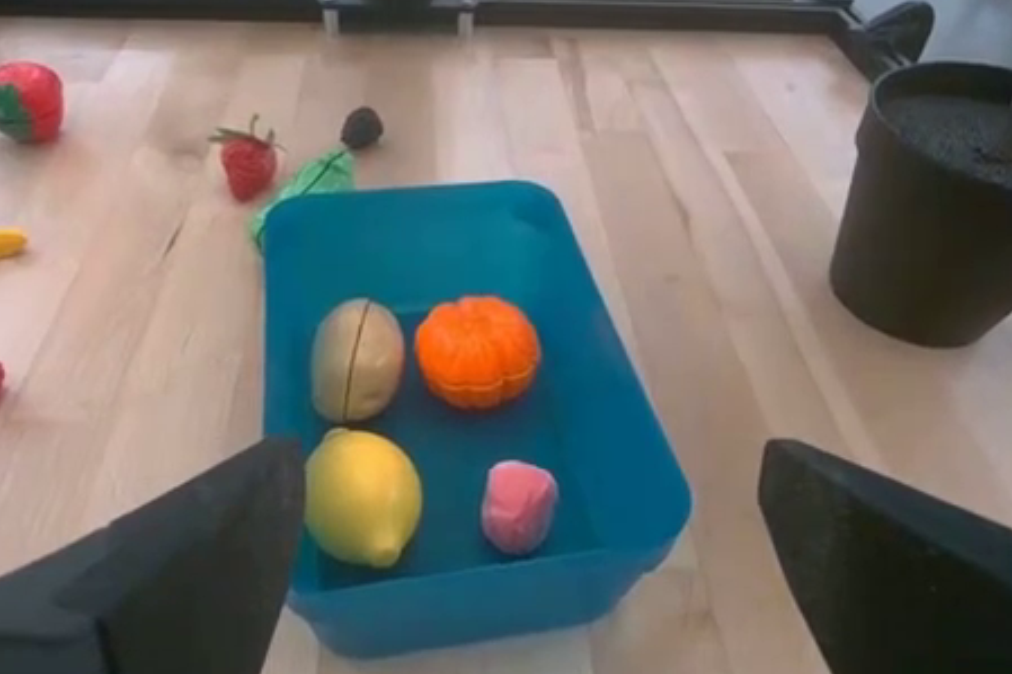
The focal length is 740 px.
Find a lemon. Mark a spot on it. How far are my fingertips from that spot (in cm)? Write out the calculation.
Where the fingertips would meet: pixel (531, 494), depth ≈ 10.9 cm
Lemon: pixel (361, 479), depth ≈ 25.0 cm
Ahead = object depth - fingertip depth = 25.0 - 10.9 = 14.1 cm
Right of the fingertips ≈ -4.4 cm
Down from the fingertips ≈ 1.9 cm
Straight-line distance = √(ahead² + right² + down²) = √(14.1² + (-4.4)² + 1.9²) = 14.9 cm
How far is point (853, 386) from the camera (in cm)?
34.9
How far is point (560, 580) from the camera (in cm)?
21.4
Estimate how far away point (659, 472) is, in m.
0.239
